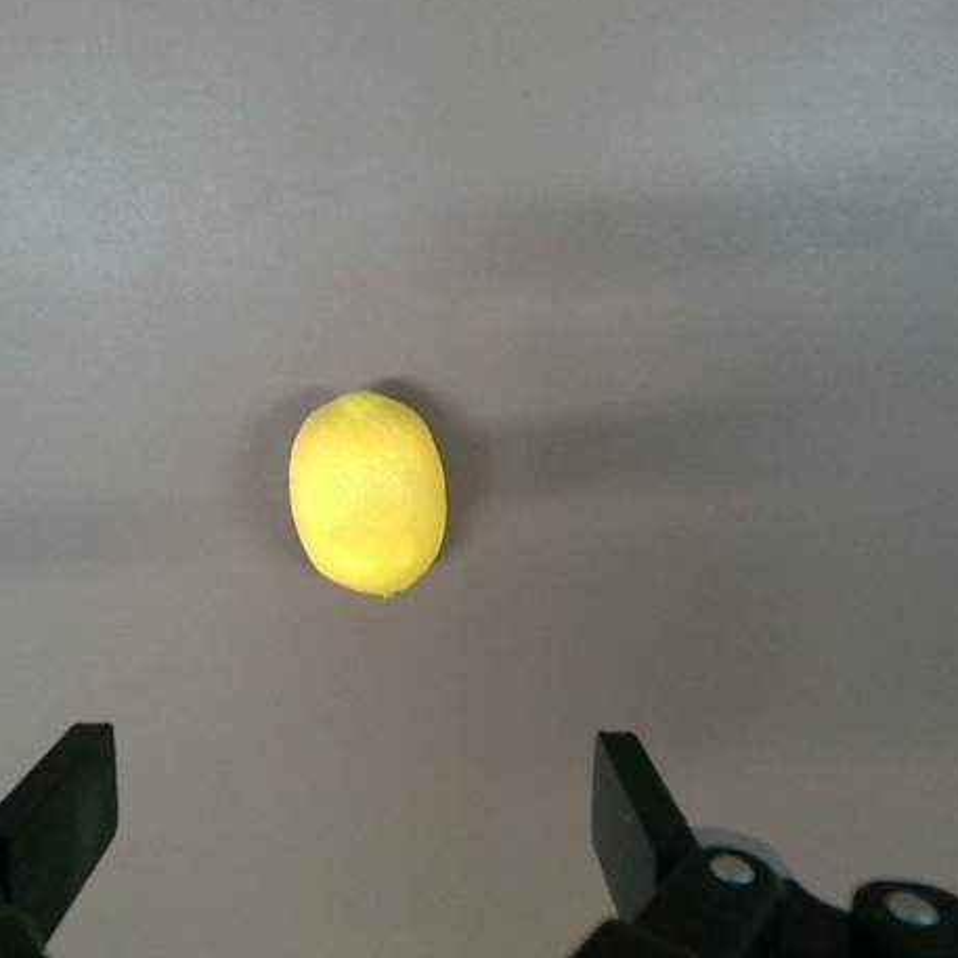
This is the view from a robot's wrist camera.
I'm curious how wide the lemon is.

Roughly 6.3 cm

Please tell me the depth of the lemon as seen from the camera.

Roughly 30.5 cm

